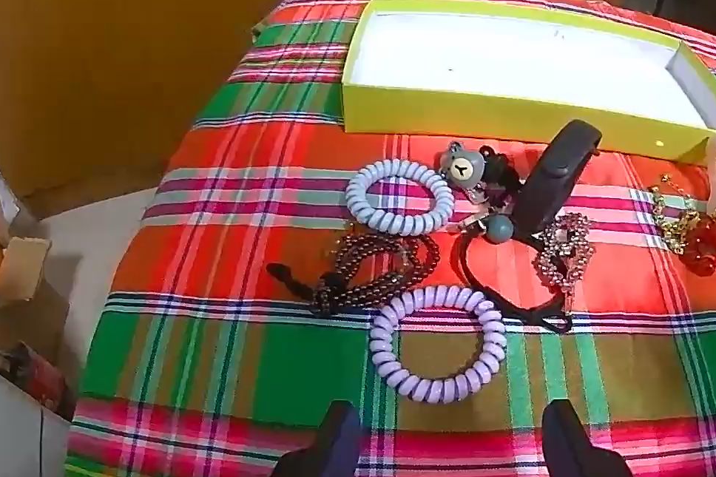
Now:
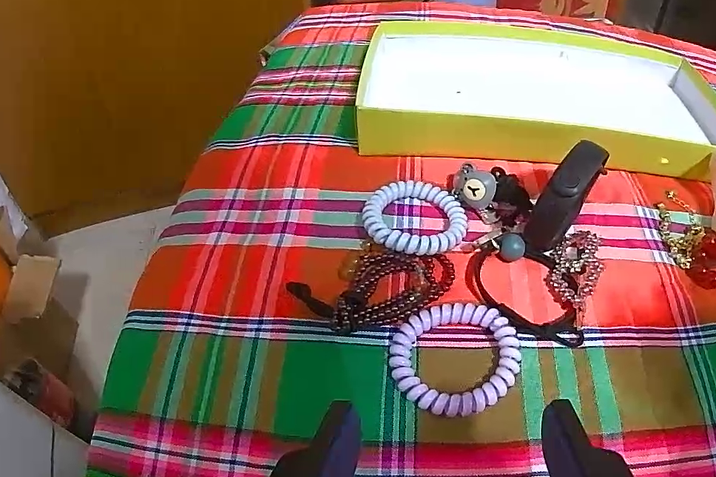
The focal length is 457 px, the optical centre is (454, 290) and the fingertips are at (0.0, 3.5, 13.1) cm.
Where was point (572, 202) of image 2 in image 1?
[562, 183]
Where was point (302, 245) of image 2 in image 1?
[284, 225]
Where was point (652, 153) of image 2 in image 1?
[647, 135]
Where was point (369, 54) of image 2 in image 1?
[358, 31]
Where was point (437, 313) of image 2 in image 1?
[420, 295]
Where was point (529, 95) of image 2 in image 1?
[521, 74]
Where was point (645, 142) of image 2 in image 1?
[640, 124]
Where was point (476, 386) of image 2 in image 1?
[459, 372]
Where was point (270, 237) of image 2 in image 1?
[252, 217]
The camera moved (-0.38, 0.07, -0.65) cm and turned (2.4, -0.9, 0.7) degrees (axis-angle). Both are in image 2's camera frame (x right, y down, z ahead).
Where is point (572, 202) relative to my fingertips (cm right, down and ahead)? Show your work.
Match in image 1: (562, 183)
Lens distortion: small
With the camera's turn undone = (562, 183) rotated by (-2.4, 0.9, -0.7) degrees = (567, 201)
Disparity in x = 567 - 572 = -5 px, too small to triangulate
Depth by eye ≈ 19.4 cm
Right of the camera ≈ 5.2 cm
Down from the camera ≈ -3.9 cm
From the fingertips = (right, down, depth) - fingertips = (5.2, -3.9, 19.4) - (0.0, 3.5, 13.1) = (5.2, -7.4, 6.3) cm
Between the fingers? no
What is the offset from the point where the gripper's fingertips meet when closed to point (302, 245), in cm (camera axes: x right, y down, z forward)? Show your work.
Match in image 1: (284, 225)
Lens distortion: too large to triangulate
Depth by eye ≈ 21.8 cm
Right of the camera ≈ -7.6 cm
Down from the camera ≈ -2.2 cm
From the fingertips = (right, down, depth) - fingertips = (-7.6, -2.2, 21.8) - (0.0, 3.5, 13.1) = (-7.6, -5.7, 8.7) cm
Between the fingers? no
